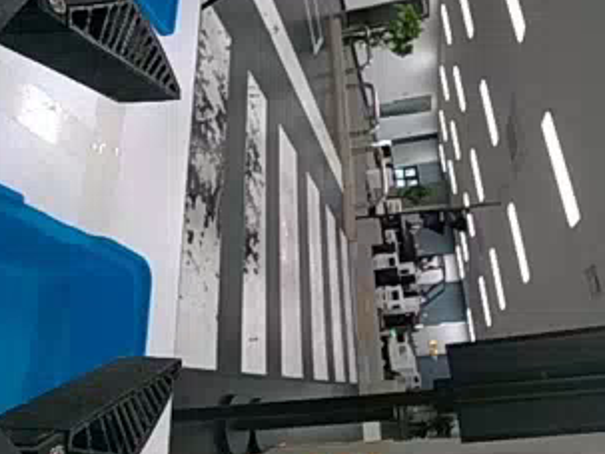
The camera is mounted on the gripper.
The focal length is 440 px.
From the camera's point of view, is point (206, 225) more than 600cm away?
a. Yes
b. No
b.
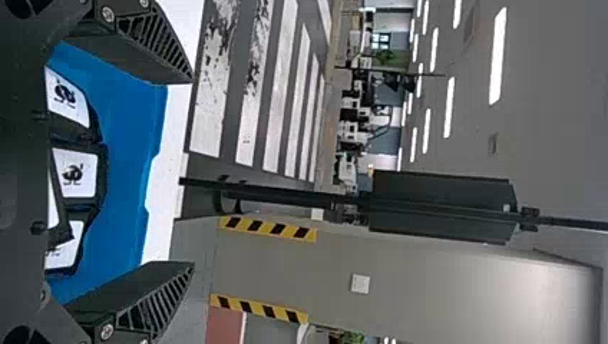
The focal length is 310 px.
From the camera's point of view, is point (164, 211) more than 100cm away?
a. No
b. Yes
a.
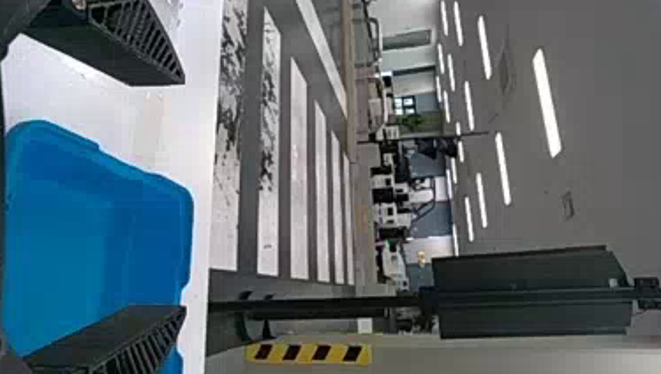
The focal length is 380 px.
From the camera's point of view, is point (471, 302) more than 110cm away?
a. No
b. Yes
b.
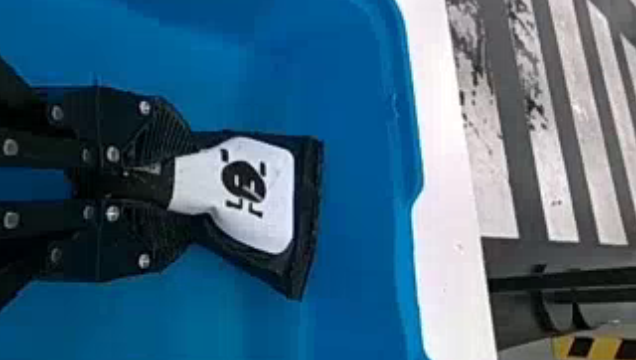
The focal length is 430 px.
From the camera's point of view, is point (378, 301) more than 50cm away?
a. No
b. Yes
a.
